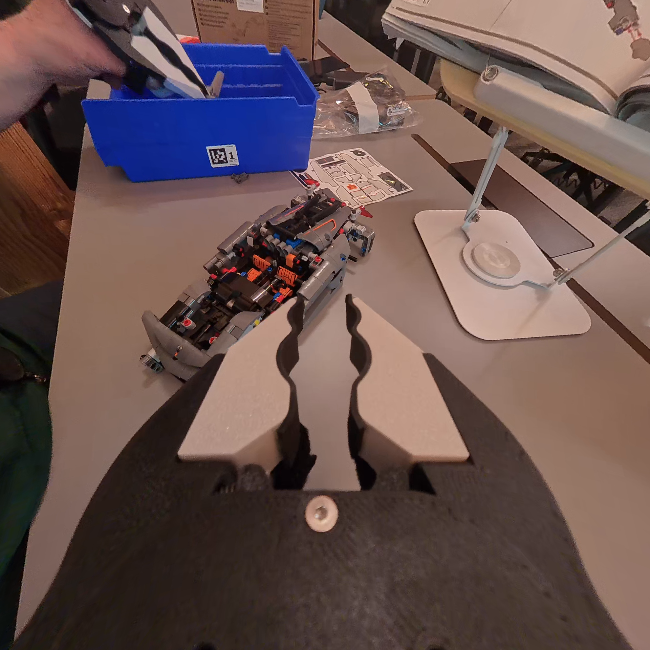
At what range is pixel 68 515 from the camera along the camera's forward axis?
193 millimetres

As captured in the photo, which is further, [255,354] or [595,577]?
[595,577]

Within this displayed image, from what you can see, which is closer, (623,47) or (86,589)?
(86,589)

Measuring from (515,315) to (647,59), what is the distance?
21.7 centimetres

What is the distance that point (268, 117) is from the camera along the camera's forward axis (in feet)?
1.215

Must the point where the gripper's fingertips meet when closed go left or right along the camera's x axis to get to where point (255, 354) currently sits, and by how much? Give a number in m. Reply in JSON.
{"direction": "left", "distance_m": 0.024}

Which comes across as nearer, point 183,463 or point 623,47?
point 183,463

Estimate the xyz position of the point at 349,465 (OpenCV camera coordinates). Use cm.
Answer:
(2.1, 11.6, 22.6)

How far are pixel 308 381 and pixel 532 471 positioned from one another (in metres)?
0.211

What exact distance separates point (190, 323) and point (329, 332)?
0.134m

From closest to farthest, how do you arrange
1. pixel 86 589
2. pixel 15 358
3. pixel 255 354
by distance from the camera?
pixel 86 589
pixel 255 354
pixel 15 358

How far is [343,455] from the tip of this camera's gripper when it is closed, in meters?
0.147

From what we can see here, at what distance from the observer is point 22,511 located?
18.8 centimetres

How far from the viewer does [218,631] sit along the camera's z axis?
1.47 inches

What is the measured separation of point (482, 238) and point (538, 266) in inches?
3.16

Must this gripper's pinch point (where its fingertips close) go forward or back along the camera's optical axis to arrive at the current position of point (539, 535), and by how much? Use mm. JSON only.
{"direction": "back", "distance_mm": 102}

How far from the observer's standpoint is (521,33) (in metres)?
0.214

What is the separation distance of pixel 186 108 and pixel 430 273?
0.366 meters

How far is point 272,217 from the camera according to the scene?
0.296m

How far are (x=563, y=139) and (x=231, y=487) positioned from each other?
32.4cm

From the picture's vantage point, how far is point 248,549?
0.045 m

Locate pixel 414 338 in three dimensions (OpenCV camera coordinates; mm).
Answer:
(97, 14, 297)

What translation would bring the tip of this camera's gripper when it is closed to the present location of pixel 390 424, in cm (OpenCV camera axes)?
(1.6, 4.0, -8.2)

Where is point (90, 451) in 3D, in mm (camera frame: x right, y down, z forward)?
(-185, 100, 215)

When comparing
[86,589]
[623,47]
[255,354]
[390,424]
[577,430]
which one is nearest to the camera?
[86,589]

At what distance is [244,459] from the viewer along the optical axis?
0.207 feet

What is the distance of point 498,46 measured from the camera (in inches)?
8.74
